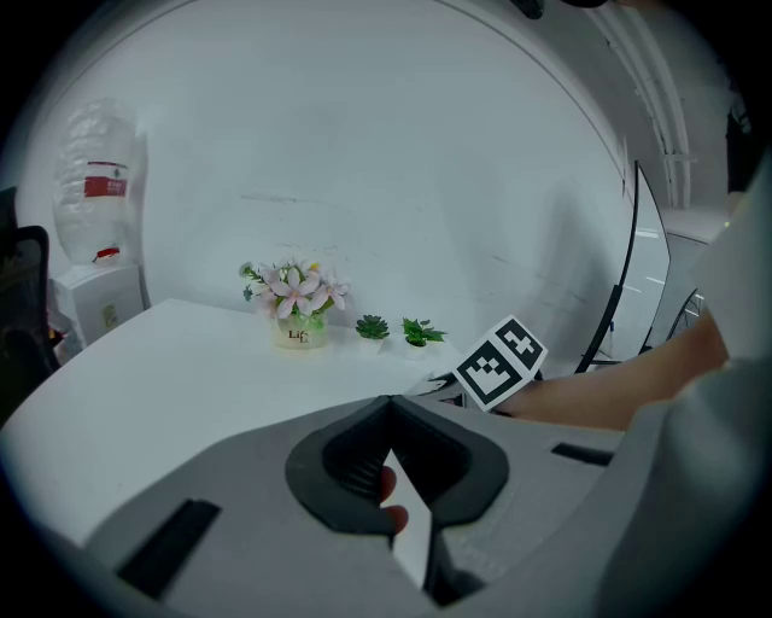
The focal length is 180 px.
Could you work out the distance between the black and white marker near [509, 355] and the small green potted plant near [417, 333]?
It comes to 25.2cm.
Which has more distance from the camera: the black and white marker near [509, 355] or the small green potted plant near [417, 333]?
The small green potted plant sits farther back.
